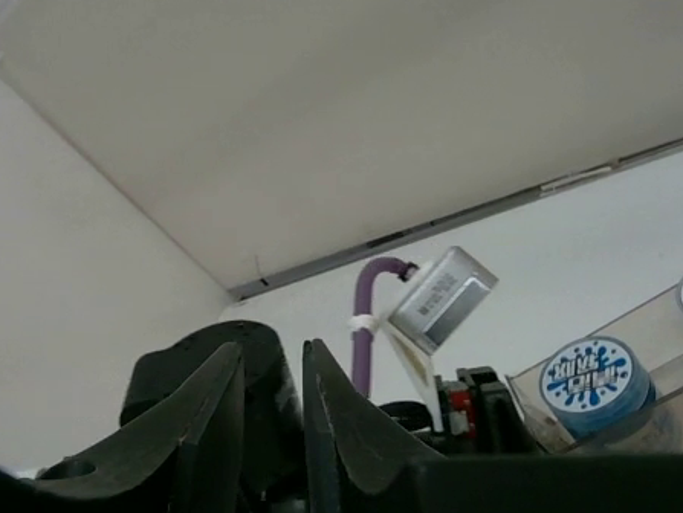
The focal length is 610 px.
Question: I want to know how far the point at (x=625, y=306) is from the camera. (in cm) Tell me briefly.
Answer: In this image, the depth of the point at (x=625, y=306) is roughly 52.3 centimetres.

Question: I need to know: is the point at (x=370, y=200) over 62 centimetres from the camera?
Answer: Yes.

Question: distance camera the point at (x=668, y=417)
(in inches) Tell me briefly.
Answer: The point at (x=668, y=417) is at a depth of 14.8 inches.

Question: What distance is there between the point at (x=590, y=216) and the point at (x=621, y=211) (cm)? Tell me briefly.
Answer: Between the point at (x=590, y=216) and the point at (x=621, y=211), the distance is 3.2 centimetres.

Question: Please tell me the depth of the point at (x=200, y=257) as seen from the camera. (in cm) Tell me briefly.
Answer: The point at (x=200, y=257) sits 109.0 centimetres from the camera.

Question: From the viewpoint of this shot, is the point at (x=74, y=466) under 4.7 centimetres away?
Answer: No.

